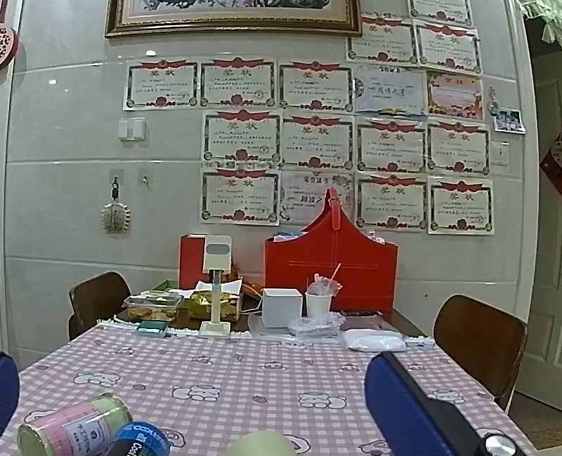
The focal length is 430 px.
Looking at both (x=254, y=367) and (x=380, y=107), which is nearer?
(x=254, y=367)

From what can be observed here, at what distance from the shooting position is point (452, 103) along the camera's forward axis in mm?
1499

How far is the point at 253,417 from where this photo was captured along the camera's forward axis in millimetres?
597

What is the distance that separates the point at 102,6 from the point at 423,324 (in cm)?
174.5

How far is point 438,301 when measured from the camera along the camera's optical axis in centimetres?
153.2

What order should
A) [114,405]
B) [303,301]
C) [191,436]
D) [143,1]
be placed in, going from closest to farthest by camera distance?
[114,405] < [191,436] < [303,301] < [143,1]

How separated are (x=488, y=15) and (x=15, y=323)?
2.33 meters

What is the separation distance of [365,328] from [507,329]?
37.8cm

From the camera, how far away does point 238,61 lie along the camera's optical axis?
1.49 metres

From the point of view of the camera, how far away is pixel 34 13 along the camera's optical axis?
146.4 cm

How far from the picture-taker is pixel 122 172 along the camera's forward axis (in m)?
1.50

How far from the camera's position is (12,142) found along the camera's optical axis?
1.49 meters

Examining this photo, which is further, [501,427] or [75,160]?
[75,160]

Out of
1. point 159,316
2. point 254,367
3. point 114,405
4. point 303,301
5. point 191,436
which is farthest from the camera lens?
point 303,301

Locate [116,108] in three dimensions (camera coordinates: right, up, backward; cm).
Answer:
(-59.8, 45.2, -148.9)

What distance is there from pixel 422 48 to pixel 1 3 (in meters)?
1.76

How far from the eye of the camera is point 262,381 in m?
0.75

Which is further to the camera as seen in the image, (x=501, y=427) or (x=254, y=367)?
(x=254, y=367)

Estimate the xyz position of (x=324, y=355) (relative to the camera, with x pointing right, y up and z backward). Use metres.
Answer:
(0.101, -0.270, -0.906)

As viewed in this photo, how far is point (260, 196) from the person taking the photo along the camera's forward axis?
4.950 feet

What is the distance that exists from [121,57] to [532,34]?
1778 mm

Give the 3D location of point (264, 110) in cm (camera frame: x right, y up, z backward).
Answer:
(-5.0, 41.3, -149.6)

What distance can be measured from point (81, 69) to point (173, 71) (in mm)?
375
